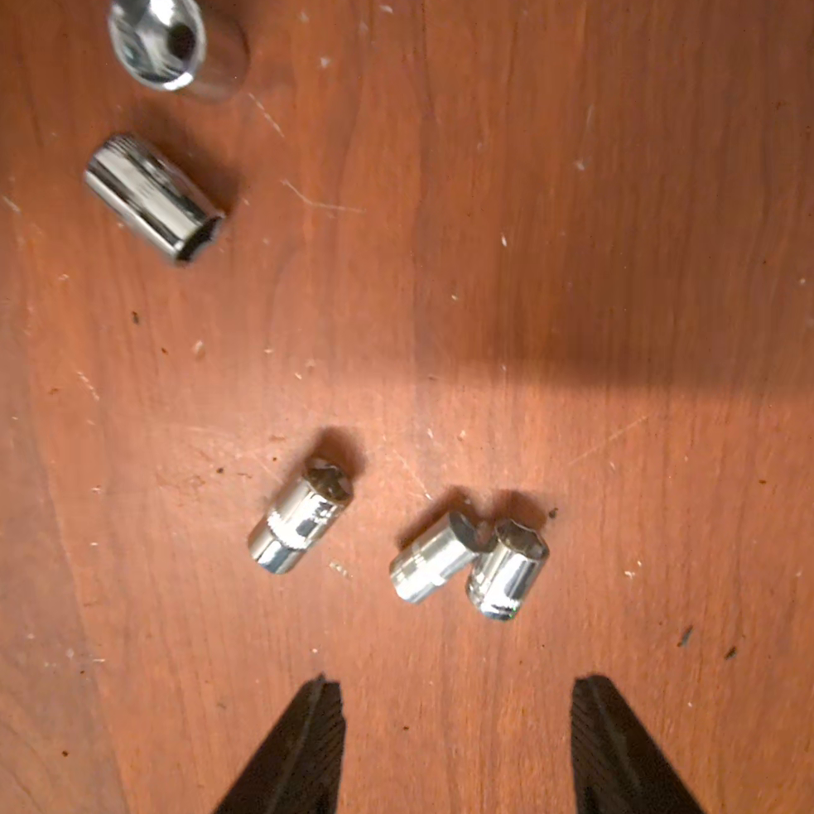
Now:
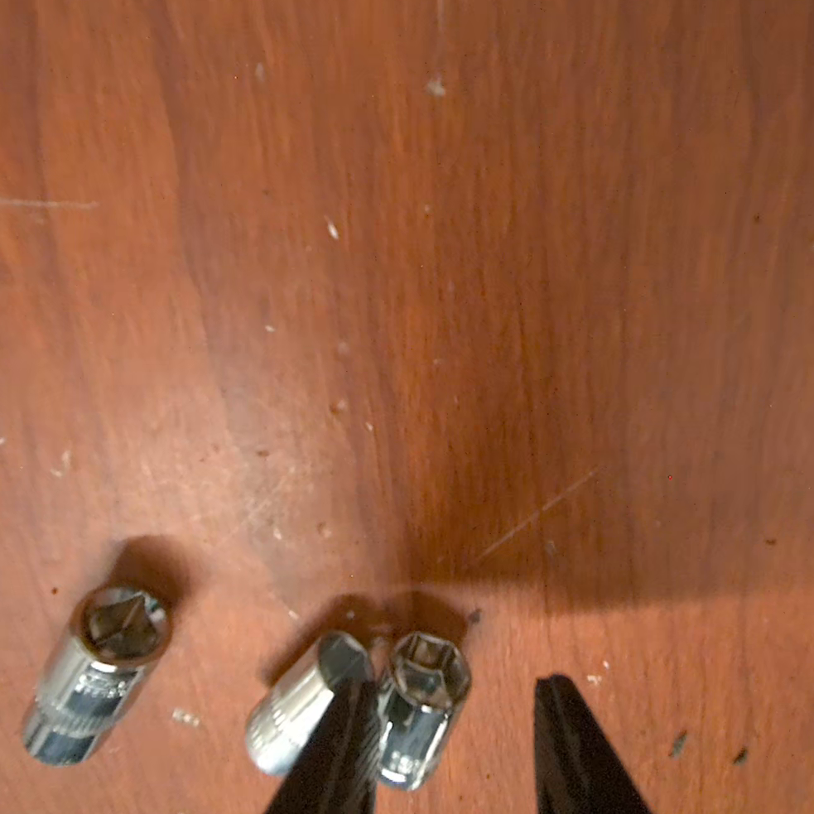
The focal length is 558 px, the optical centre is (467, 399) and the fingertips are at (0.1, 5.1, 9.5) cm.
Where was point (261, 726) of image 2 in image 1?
[402, 567]
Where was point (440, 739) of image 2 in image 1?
[526, 584]
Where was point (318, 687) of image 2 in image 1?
[448, 540]
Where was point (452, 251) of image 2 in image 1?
[574, 261]
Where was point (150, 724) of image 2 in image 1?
[312, 571]
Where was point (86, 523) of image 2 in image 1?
[307, 413]
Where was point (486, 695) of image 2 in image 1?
[551, 575]
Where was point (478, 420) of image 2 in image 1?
[574, 372]
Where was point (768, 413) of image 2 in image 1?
[764, 389]
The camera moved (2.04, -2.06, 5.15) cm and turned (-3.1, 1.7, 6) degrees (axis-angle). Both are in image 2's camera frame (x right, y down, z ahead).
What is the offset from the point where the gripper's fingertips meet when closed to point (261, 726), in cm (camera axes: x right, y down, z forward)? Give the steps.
Same point in image 1: (402, 567)
Lens distortion: small
Without the rotation = (402, 567) rotated by (3.1, -1.7, -6) degrees = (402, 542)
Disparity in y = 542 - 726 = -184 px
Pixels from centre = 542 - 399 = 143 px
Depth = (focal length · move down - pixels from centre · move ahead) / disparity = (558 · (-2.06) - 143 · 5.15) / (-184) = (-1149.48 - 736.45) / (-184) = -1885.93 / (-184) = 10.2 cm
Right of the camera ≈ -3.8 cm
Down from the camera ≈ 5.5 cm
From the fingertips = (right, down, depth) - fingertips = (-3.8, 5.5, 10.2) - (0.1, 5.1, 9.5) = (-3.9, 0.4, 0.7) cm
Between the fingers? maybe
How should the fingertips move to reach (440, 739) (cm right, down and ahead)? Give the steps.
Same point in image 1: (526, 584)
Lens distortion: small
Without the rotation = (526, 584) rotated by (3.1, -1.7, -6) degrees = (526, 544)
Disparity in y = 544 - 739 = -195 px
Pixels from centre = 544 - 399 = 145 px
Depth = (focal length · move down - pixels from centre · move ahead) / disparity = (558 · (-2.06) - 145 · 5.15) / (-195) = (-1149.48 - 746.75) / (-195) = -1896.23 / (-195) = 9.7 cm
Right of the camera ≈ -0.5 cm
Down from the camera ≈ 5.5 cm
From the fingertips = (right, down, depth) - fingertips = (-0.5, 5.5, 9.7) - (0.1, 5.1, 9.5) = (-0.6, 0.4, 0.2) cm
Between the fingers? yes
